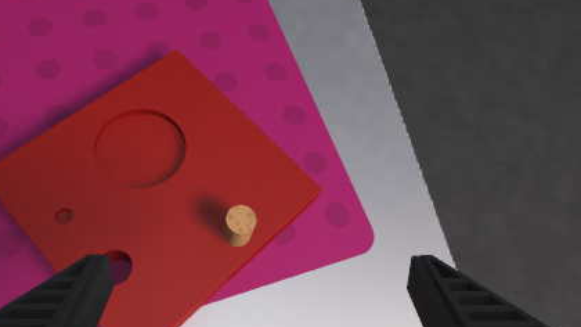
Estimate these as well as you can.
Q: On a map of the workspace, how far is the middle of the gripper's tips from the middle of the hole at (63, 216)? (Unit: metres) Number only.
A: 0.11
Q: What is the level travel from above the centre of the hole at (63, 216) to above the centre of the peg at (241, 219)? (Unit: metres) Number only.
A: 0.10
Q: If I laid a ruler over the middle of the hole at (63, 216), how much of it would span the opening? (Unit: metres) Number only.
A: 0.01
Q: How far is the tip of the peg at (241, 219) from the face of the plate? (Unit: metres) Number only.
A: 0.02
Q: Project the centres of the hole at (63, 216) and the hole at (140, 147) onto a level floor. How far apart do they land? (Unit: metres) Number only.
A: 0.06
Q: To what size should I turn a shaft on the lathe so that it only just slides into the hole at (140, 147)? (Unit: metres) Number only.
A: 0.05
